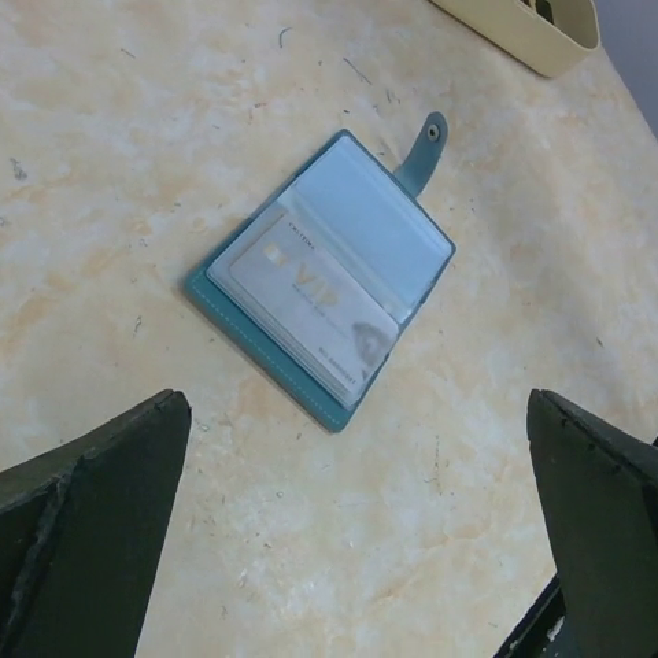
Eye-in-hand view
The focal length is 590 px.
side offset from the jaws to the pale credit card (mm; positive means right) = -32
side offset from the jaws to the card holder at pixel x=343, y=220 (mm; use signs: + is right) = -7
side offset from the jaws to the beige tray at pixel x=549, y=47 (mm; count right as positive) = +158
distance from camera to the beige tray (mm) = 482
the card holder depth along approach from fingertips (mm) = 177
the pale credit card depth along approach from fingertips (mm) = 129
